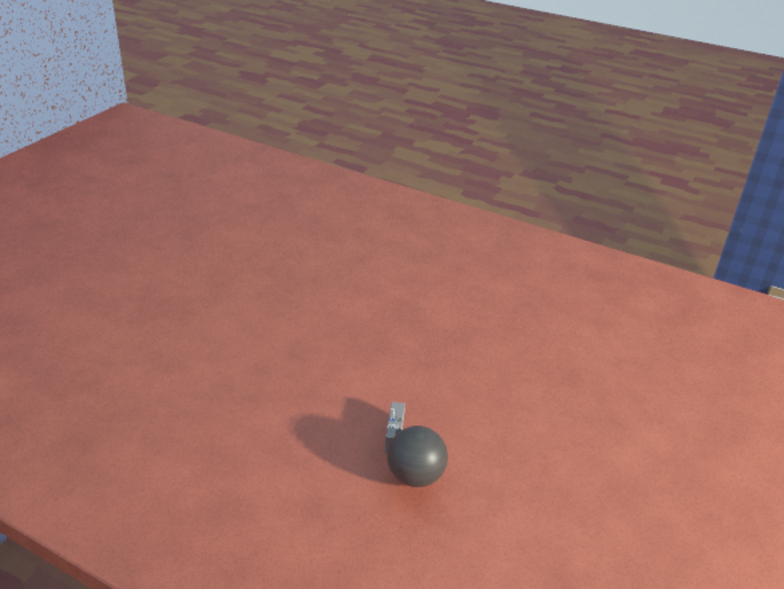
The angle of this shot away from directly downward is 55 degrees.
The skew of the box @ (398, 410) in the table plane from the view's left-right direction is 84 degrees.
